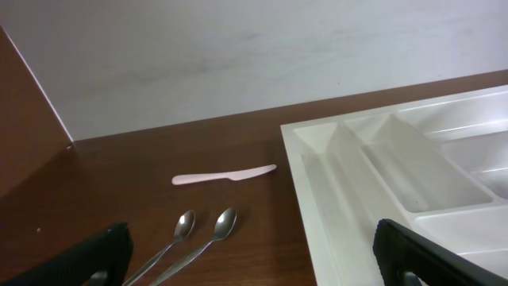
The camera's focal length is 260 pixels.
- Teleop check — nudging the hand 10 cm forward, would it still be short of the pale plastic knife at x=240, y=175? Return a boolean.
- true
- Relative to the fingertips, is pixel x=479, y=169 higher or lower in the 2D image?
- higher
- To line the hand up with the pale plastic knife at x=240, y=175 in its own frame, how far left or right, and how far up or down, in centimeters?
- left by 2.2 cm, down by 15.4 cm
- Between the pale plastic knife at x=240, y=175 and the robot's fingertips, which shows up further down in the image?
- the robot's fingertips
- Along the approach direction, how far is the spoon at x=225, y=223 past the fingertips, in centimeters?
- 16.9 cm
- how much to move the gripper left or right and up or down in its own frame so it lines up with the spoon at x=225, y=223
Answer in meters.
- left by 0.036 m, down by 0.154 m
